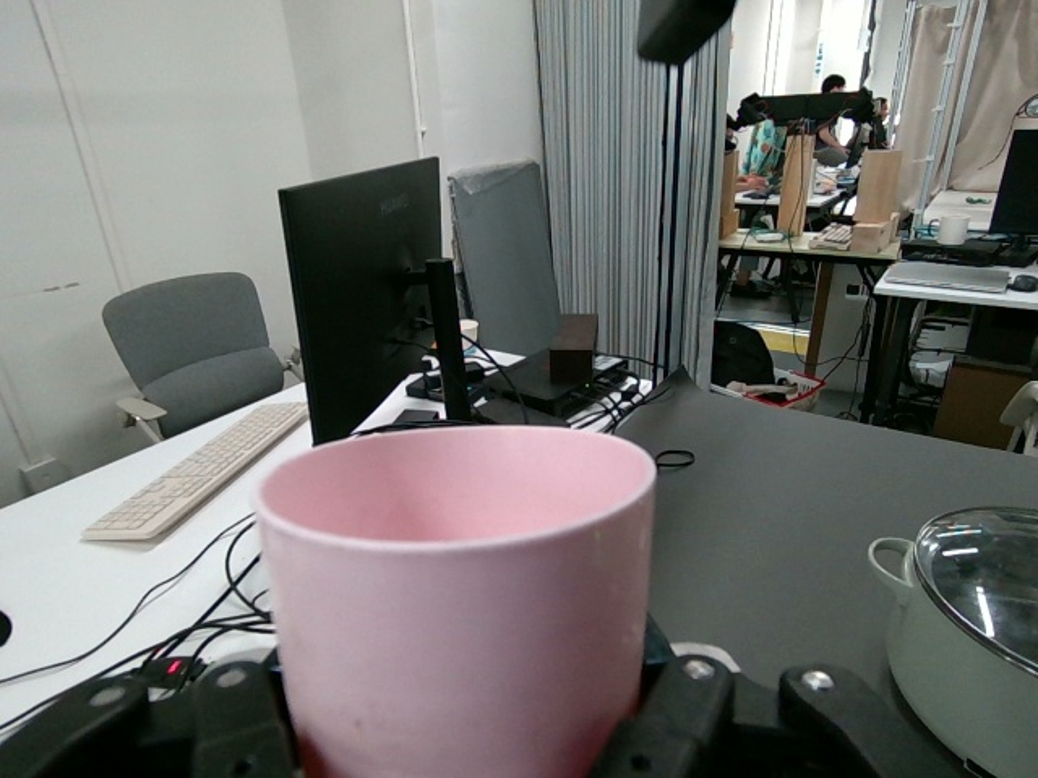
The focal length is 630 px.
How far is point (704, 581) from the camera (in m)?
0.750
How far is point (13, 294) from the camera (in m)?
1.832
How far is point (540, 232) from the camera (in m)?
2.650
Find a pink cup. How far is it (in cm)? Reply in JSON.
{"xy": [459, 568], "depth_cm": 8.0}
